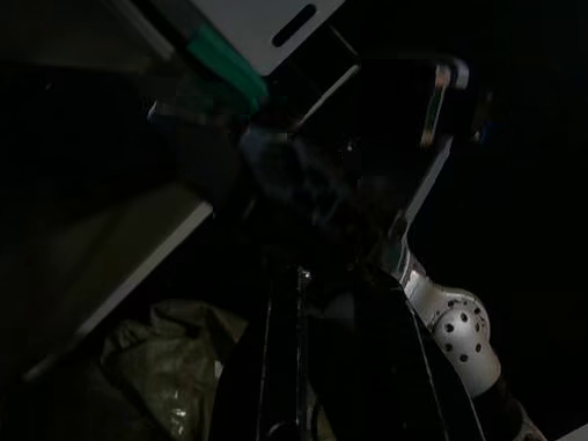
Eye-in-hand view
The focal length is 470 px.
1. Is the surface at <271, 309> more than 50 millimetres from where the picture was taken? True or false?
true
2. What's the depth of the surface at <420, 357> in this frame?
76 millimetres
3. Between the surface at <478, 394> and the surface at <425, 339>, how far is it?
248 millimetres
